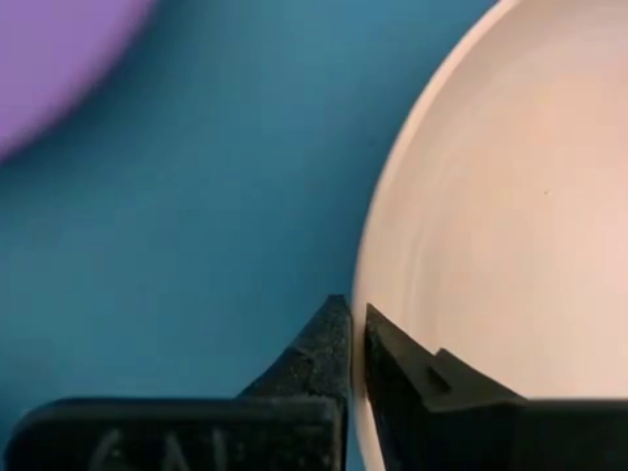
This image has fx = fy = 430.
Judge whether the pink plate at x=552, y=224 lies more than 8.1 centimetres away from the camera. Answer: Yes
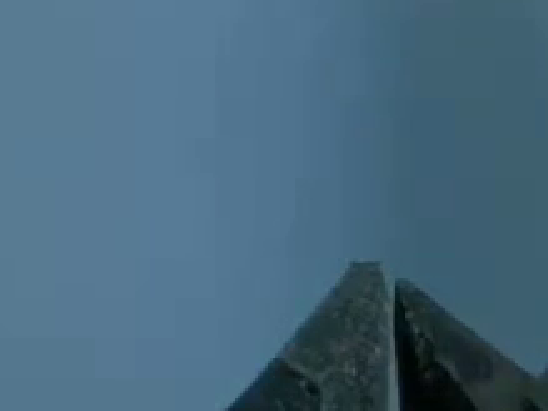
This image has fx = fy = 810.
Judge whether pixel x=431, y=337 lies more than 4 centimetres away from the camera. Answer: Yes
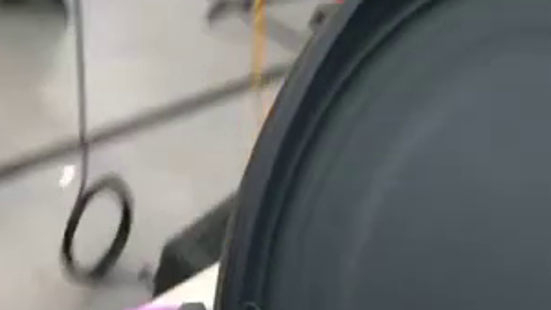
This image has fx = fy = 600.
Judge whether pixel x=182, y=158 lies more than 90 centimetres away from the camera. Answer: Yes
